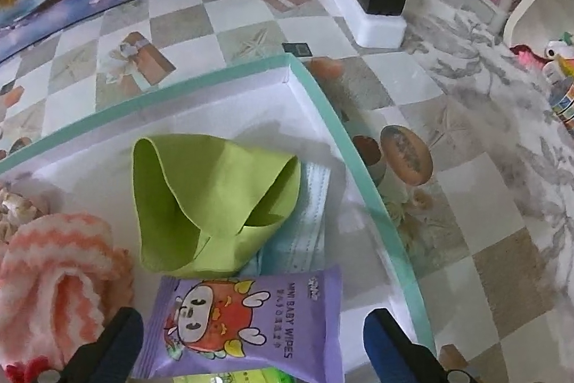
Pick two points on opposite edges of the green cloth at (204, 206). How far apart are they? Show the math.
True size ≈ 8.3 cm
Edges: (133, 206), (295, 206)
Apparent size = 295 − 133 = 162 px
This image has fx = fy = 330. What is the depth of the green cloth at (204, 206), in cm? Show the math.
Depth = focal length × true size ÷ apparent size = 330 × 8.3 ÷ 162 = 16.9 cm
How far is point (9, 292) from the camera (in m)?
0.165
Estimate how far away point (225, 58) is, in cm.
26.5
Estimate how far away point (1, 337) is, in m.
0.162
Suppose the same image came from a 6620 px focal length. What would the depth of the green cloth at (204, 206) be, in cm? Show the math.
Depth = focal length × true size ÷ apparent size = 6620 × 8.3 ÷ 162 = 339.2 cm
